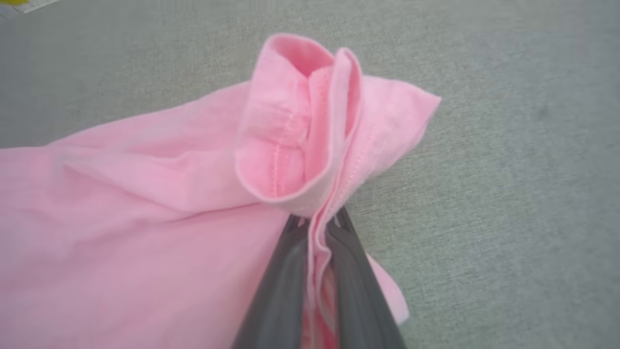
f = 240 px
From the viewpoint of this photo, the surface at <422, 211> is 0.128 m away.
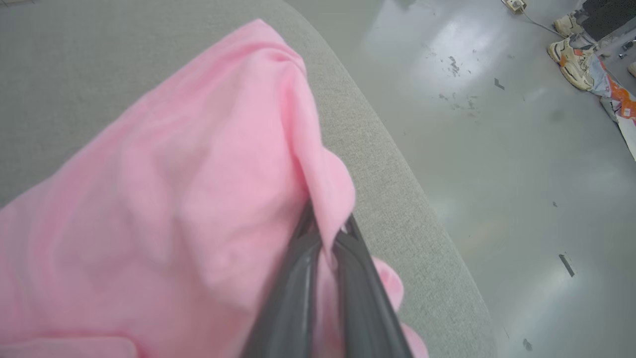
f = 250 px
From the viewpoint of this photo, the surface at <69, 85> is 0.170 m away.
